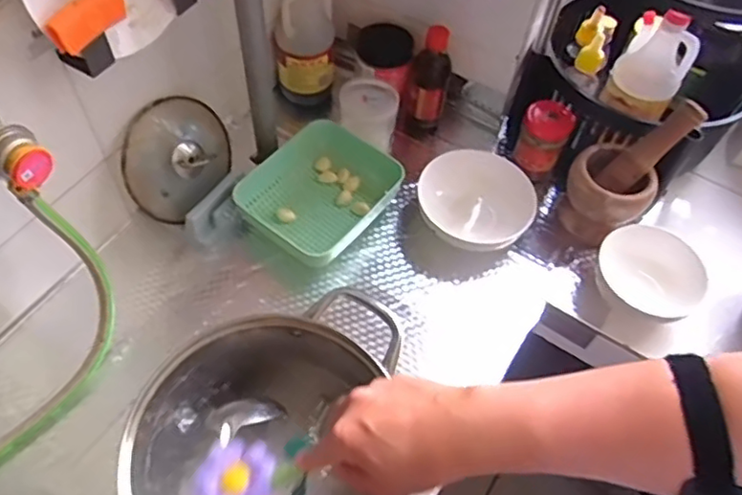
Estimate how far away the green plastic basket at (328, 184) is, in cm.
83.8
